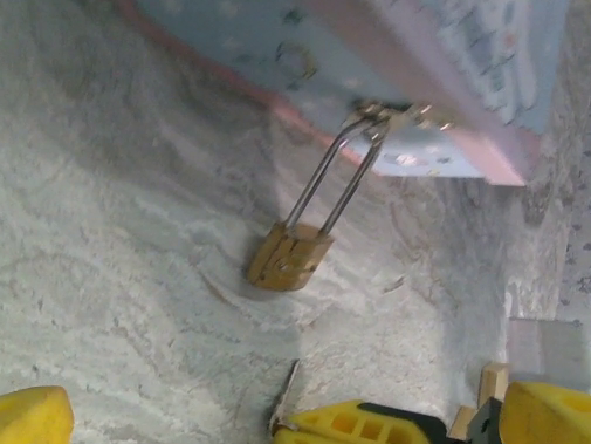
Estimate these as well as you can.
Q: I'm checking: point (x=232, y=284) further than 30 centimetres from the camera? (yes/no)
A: no
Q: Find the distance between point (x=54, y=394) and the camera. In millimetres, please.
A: 85 millimetres
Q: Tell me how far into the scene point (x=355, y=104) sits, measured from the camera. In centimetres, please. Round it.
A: 16 centimetres
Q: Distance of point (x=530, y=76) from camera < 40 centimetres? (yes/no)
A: yes
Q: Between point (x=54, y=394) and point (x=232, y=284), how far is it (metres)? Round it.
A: 0.10 metres
